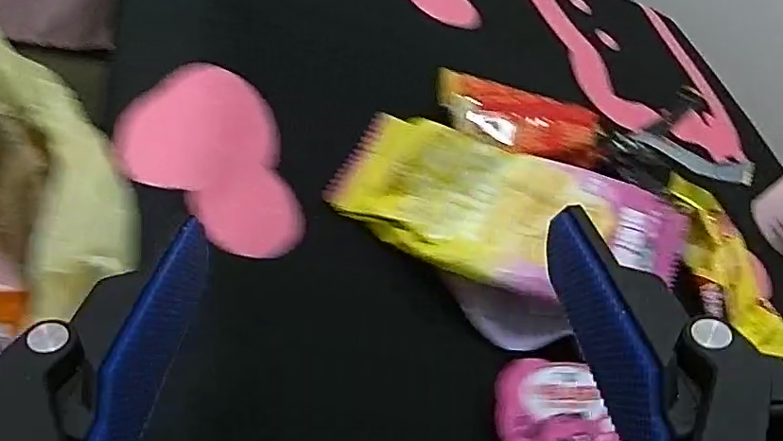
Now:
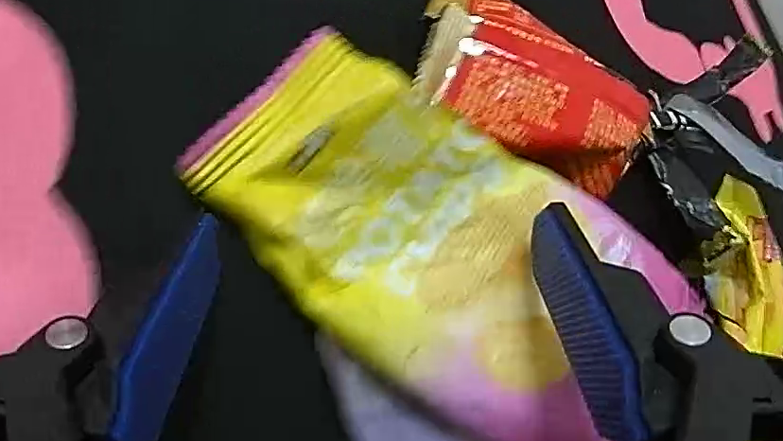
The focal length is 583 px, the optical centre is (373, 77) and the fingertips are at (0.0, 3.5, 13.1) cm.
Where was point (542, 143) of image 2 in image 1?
[535, 150]
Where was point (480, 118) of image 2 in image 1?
[491, 141]
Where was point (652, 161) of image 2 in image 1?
[619, 170]
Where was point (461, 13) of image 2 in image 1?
[463, 98]
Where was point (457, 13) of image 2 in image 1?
[459, 99]
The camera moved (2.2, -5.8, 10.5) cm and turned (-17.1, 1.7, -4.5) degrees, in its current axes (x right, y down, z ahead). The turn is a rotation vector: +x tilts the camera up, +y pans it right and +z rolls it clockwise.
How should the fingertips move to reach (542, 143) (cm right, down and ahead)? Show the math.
Match in image 1: (535, 150)
Lens distortion: small
With the camera's turn undone = (535, 150) rotated by (17.1, -1.7, 4.5) degrees = (518, -13)
Disparity in y = -13 − 143 = -156 px
Pixels from centre = -13 − 77 = -90 px
Depth = (focal length × move down − pixels from centre × move ahead) / disparity = (583 × (-5.8) − (-90) × 10.5) / (-156) = (-3381.4 − (-945)) / (-156) = -2436.4 / (-156) = 15.6 cm
Right of the camera ≈ 4.7 cm
Down from the camera ≈ 1.8 cm
From the fingertips = (right, down, depth) − fingertips = (4.7, 1.8, 15.6) − (0.0, 3.5, 13.1) = (4.7, -1.7, 2.5) cm
Between the fingers? no
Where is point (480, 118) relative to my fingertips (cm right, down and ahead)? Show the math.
Match in image 1: (491, 141)
Lens distortion: small
With the camera's turn undone = (491, 141) rotated by (17.1, -1.7, 4.5) degrees = (476, -26)
Disparity in y = -26 − 118 = -144 px
Pixels from centre = -26 − 77 = -103 px
Depth = (focal length × move down − pixels from centre × move ahead) / disparity = (583 × (-5.8) − (-103) × 10.5) / (-144) = (-3381.4 − (-1081.5)) / (-144) = -2299.9 / (-144) = 16.0 cm
Right of the camera = (x − centre x) × depth / focal length = (480 − 373) × 16.0 / 583 = 2.9 cm
Down from the camera = (y − centre y) × depth / focal length = (118 − 77) × 16.0 / 583 = 1.1 cm
From the fingertips = (right, down, depth) − fingertips = (2.9, 1.1, 16.0) − (0.0, 3.5, 13.1) = (2.9, -2.4, 2.9) cm
Between the fingers? no
